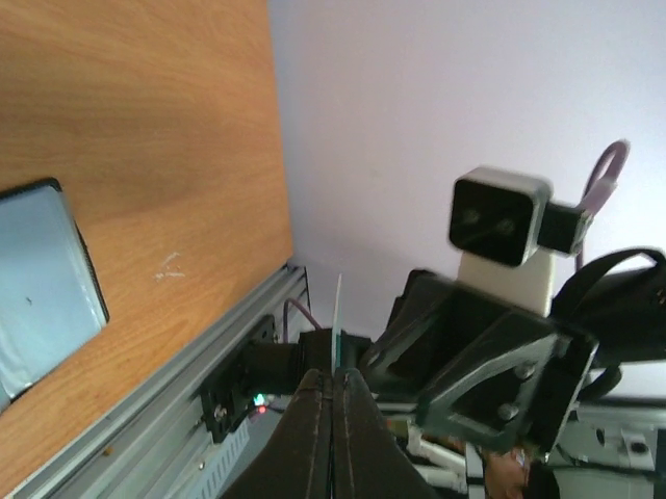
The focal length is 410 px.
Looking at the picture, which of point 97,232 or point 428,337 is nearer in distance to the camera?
point 428,337

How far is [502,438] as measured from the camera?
18.4cm

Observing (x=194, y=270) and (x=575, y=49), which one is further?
(x=575, y=49)

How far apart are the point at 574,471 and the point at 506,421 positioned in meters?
0.67

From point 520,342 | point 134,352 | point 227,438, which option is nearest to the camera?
point 520,342

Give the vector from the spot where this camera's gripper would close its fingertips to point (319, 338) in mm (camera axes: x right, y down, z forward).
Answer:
(-11, 68, 356)

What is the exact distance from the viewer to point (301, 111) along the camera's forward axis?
0.71 m

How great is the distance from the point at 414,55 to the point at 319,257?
15.05 inches

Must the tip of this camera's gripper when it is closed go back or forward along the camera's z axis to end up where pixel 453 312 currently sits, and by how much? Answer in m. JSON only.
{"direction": "forward", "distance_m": 0.119}

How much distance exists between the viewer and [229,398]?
435mm

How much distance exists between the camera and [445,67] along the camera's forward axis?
65.5 cm

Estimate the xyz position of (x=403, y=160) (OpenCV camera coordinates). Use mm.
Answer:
(126, -148, 700)

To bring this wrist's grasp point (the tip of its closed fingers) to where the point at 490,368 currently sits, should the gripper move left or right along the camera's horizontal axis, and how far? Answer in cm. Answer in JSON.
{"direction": "right", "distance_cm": 6.4}

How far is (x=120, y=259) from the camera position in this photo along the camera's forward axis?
0.30 meters

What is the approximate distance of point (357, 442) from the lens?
6.2cm

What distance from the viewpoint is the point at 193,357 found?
0.41 metres

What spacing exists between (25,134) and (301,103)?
0.52m

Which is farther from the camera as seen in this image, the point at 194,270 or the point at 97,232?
the point at 194,270

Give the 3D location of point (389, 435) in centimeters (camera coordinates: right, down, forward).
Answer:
(0.9, 3.0, 6.4)

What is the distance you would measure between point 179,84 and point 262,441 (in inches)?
17.59

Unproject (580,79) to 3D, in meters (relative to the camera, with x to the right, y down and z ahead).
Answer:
(0.387, -0.258, 0.623)

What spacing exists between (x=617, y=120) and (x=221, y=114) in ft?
1.95

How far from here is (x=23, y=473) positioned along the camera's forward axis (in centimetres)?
22.2

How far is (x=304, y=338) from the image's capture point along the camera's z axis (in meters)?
0.47

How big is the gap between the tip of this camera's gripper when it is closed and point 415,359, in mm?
126

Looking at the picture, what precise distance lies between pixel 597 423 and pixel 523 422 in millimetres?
682

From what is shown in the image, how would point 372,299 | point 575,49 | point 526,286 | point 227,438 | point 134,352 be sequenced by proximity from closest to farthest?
point 526,286 → point 134,352 → point 227,438 → point 575,49 → point 372,299
